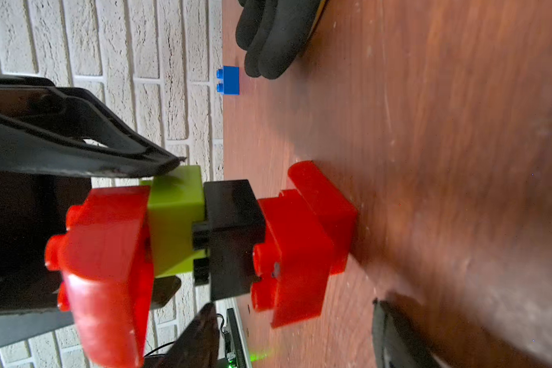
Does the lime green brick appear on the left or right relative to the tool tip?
Left
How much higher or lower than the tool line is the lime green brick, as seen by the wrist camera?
Up by 3 cm
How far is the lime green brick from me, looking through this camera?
10 cm
